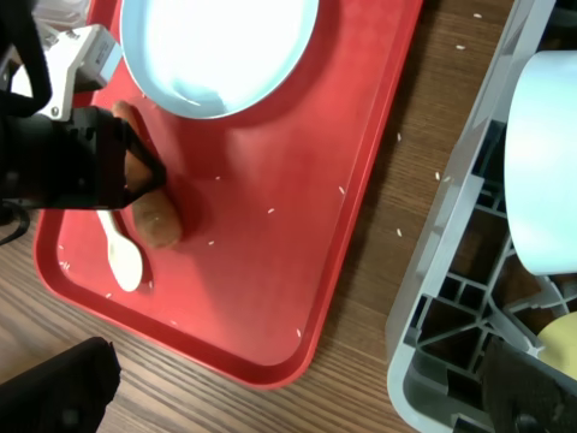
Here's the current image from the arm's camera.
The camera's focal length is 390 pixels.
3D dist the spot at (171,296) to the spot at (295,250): 12.6 cm
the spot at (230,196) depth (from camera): 34.2 cm
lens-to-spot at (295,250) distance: 32.5 cm
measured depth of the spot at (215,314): 34.6 cm
